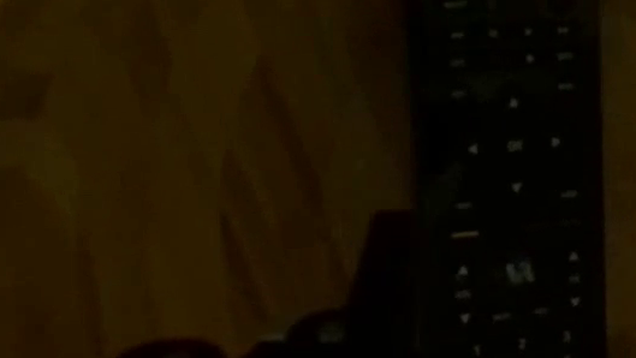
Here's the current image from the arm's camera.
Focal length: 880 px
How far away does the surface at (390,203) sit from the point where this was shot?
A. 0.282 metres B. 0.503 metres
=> A.
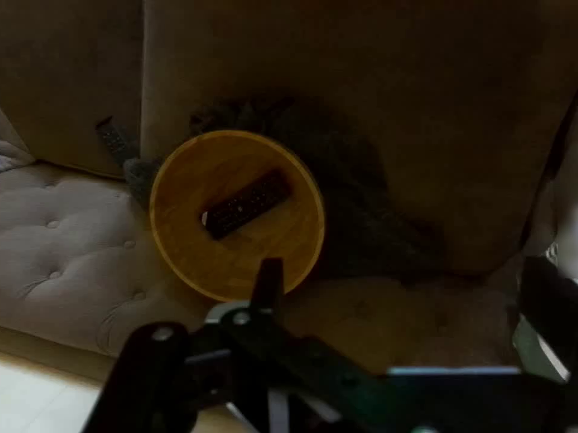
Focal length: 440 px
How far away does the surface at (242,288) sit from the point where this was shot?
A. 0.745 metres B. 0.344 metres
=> A.
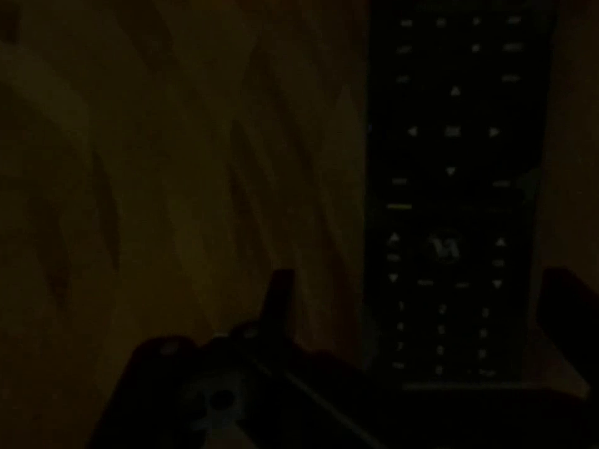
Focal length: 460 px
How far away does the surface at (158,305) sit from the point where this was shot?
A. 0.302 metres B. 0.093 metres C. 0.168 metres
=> C.
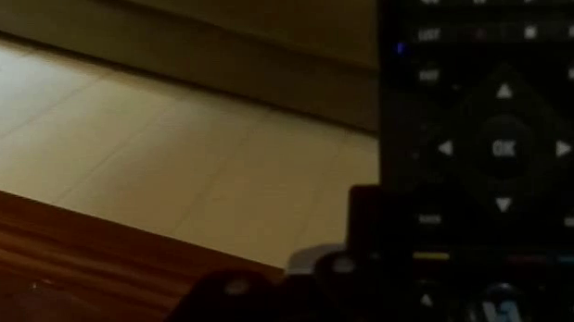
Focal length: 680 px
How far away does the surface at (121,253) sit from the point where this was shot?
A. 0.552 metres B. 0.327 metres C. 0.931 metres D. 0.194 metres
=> B.
